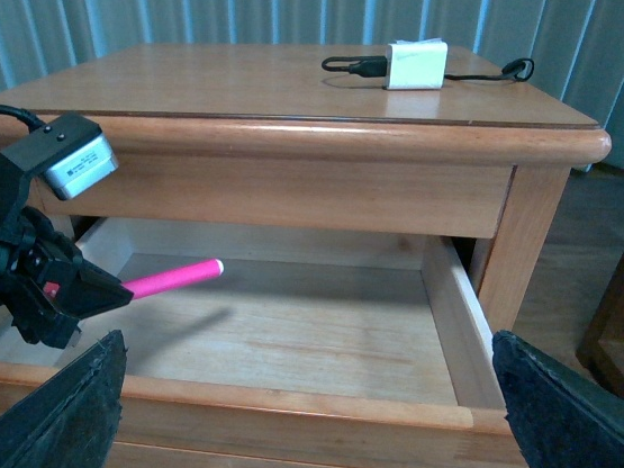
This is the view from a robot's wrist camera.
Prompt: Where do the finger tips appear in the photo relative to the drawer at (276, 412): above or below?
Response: Above.

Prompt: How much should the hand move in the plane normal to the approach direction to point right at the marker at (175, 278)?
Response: Left by 0.074 m, then down by 0.118 m.

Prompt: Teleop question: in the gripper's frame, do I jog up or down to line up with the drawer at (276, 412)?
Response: Down.

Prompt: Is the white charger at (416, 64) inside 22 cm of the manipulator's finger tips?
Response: No.

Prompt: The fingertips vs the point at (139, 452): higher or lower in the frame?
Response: Higher.

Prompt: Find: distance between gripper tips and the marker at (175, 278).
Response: 0.240 m.

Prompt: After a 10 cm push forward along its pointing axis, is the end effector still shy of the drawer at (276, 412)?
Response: No.

